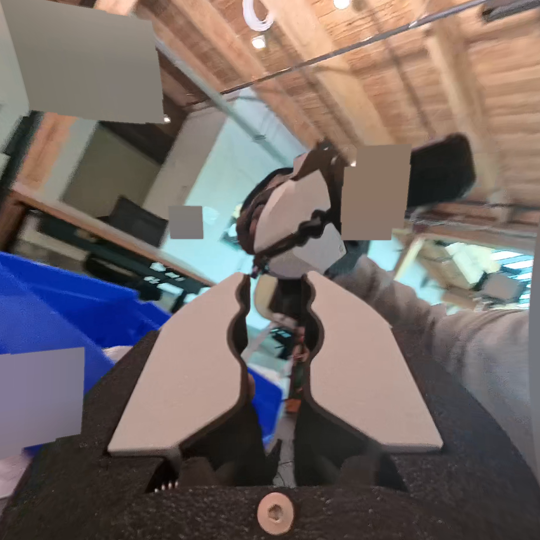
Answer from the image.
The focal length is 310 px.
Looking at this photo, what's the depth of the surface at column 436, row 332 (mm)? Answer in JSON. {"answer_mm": 400}
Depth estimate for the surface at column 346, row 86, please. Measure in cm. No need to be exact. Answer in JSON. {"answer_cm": 370}
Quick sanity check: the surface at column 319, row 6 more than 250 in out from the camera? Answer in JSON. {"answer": false}
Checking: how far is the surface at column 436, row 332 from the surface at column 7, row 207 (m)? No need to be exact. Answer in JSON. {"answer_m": 2.32}
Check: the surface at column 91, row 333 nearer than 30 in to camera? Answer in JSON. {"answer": true}
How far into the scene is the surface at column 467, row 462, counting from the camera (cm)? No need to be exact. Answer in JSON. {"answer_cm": 6}
